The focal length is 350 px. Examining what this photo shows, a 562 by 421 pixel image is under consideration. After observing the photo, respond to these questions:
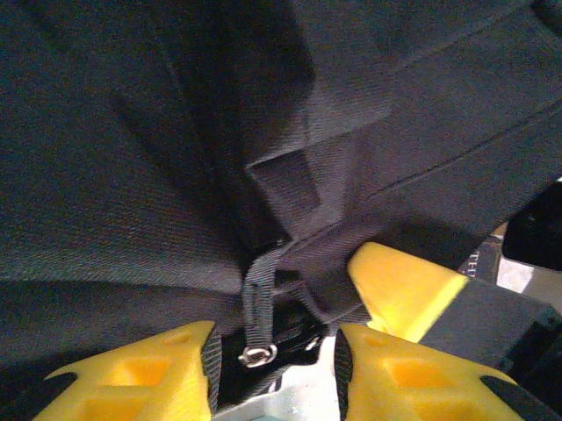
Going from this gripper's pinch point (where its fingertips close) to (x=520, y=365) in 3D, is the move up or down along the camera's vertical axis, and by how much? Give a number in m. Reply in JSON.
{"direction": "down", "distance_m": 0.025}

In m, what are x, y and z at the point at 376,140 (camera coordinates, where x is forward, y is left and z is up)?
(0.128, -0.037, 0.027)

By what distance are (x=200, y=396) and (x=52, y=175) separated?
0.066 meters

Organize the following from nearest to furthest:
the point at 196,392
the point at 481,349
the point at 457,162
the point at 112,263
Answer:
the point at 196,392 < the point at 112,263 < the point at 481,349 < the point at 457,162

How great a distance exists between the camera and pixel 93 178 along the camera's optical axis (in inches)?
3.61

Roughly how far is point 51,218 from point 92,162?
18 millimetres

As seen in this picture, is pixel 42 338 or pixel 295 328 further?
pixel 295 328

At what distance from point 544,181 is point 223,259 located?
154 mm

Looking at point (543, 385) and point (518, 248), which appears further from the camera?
point (518, 248)

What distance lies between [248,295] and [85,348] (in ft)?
0.172

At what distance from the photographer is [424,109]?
5.28 inches

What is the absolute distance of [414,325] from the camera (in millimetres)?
119

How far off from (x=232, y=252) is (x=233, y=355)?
1.80 inches

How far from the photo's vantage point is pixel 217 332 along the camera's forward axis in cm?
8.7

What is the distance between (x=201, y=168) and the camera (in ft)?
0.350

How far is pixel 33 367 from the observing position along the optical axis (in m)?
0.100

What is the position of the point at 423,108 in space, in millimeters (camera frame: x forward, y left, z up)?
(134, -58, 41)

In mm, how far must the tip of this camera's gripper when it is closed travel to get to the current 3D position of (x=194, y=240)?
38

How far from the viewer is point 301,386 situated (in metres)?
0.295

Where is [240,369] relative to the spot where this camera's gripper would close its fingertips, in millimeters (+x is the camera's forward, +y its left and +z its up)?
(40, 14, -27)

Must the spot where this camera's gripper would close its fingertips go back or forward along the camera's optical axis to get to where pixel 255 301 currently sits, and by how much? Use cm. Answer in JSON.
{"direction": "forward", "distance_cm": 2.7}

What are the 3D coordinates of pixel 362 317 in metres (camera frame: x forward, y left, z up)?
(0.143, -0.036, -0.043)

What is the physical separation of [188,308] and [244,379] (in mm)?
40

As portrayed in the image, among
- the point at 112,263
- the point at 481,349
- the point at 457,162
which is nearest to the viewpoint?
the point at 112,263

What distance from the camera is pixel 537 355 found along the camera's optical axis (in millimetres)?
129

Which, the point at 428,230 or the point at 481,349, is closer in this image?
the point at 481,349

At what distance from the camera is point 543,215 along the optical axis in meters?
0.165
